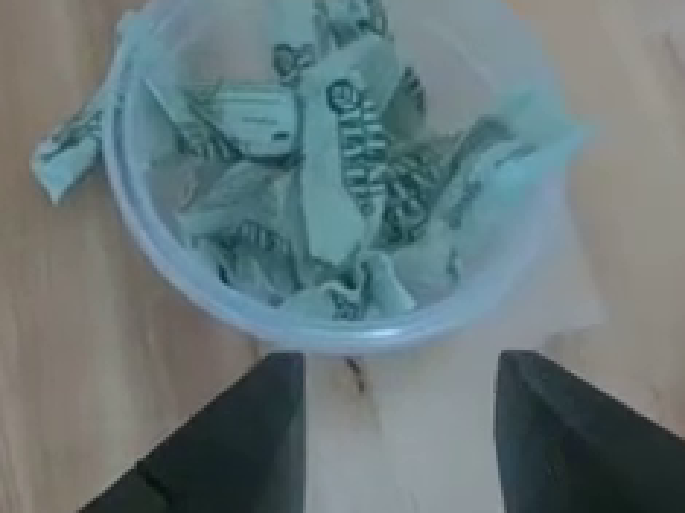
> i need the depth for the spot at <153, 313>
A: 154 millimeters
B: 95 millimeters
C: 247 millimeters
C
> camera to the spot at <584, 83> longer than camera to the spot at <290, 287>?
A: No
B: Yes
B
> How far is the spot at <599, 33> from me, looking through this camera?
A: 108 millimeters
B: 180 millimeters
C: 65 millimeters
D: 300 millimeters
D
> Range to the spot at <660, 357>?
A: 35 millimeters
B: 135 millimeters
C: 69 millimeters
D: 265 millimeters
D
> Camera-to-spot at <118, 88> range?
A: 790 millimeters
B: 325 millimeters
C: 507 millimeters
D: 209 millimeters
D
